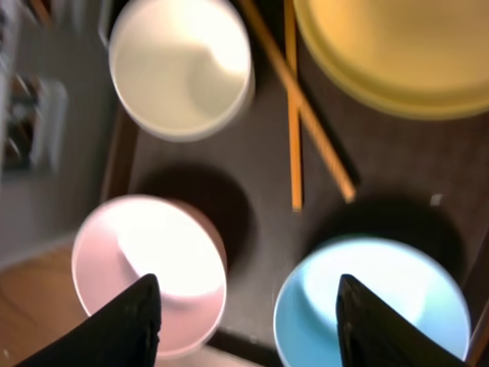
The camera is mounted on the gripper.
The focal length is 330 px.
**Question:** Could you work out how far sideways the hand needs to shift to line up with the yellow plate at (434, 59)? Use a full sentence.
**Answer:** Compared with the fingertips, the yellow plate at (434, 59) sits off to the side by 128 millimetres right.

**Question:** If the hand keeps moving straight where it points, how far until the fingertips are level with the yellow plate at (434, 59)? Use a full sentence.
**Answer:** Looking down the gripper's axis, the fingertips are behind the yellow plate at (434, 59) by 166 millimetres.

